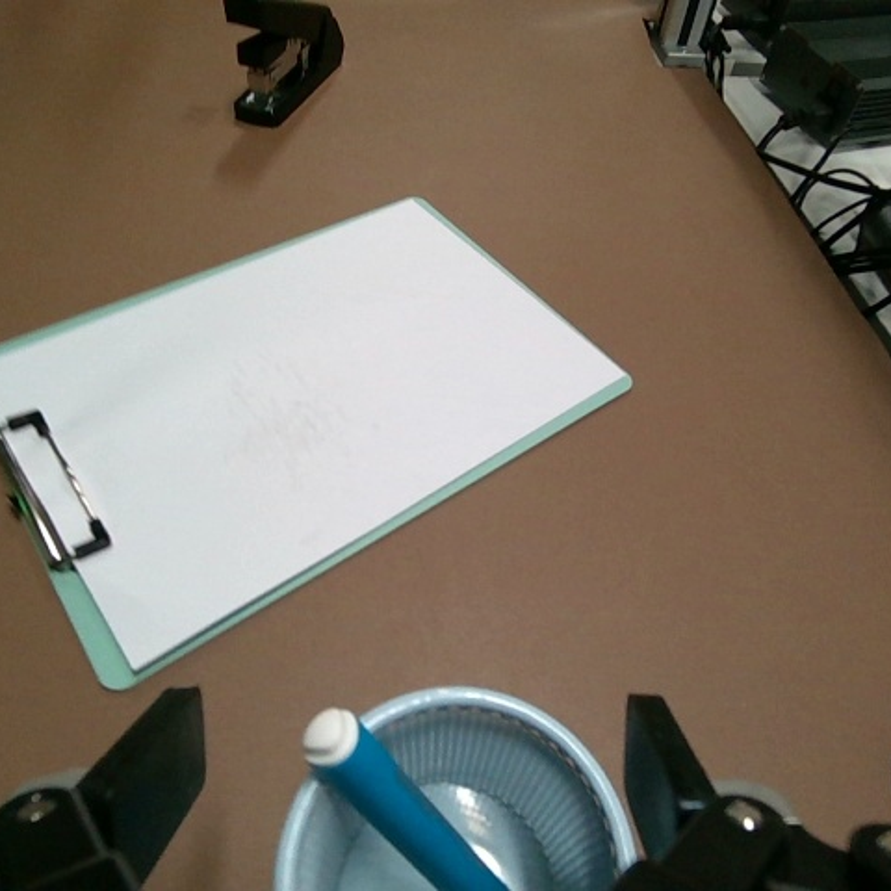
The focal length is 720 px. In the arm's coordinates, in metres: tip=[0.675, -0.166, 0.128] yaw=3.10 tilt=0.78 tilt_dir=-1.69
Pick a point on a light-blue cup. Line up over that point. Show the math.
Light-blue cup: pixel (511, 778)
Going straight down, the gripper lands at: (416, 790)
Offset right in the image ≈ 0.031 m
Offset up in the image ≈ 0.003 m
Image right, in the arm's axes = (cos(yaw), sin(yaw)) = (cos(3.10), sin(3.10)) = (-0.999, 0.042)
Image up, in the arm's axes = (-sin(yaw), cos(yaw)) = (-0.042, -0.999)
Move = offset right × image right + offset up × image up = 0.031 × (-0.999, 0.042) + 0.003 × (-0.042, -0.999) = (-0.031, -0.002) m
New position = tip + move = (0.675, -0.166) + (-0.031, -0.002) = (0.644, -0.168) m
Length of the move = √((-0.031)² + (-0.002)²) = 0.031 m
Lined up before the move (within 0.02 m)? 0.031 ≥ 0.02, so no
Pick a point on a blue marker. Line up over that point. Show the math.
Blue marker: pixel (342, 750)
Going straight down, the gripper lands at: (416, 790)
Offset right in the image ≈ -0.019 m
Offset up in the image ≈ -0.005 m (as if seen from straight overhead; perspective puts the point's pixel above the landing spot)
Image right, in the arm's axes = (cos(yaw), sin(yaw)) = (cos(3.10), sin(3.10)) = (-0.999, 0.042)
Image up, in the arm's axes = (-sin(yaw), cos(yaw)) = (-0.042, -0.999)
Move = offset right × image right + offset up × image up = -0.019 × (-0.999, 0.042) + (-0.005) × (-0.042, -0.999) = (0.019, 0.004) m
New position = tip + move = (0.675, -0.166) + (0.019, 0.004) = (0.694, -0.162) m
Length of the move = √(0.019² + 0.004²) = 0.019 m
Lined up before the move (within 0.02 m)? 0.019 < 0.02, so yes
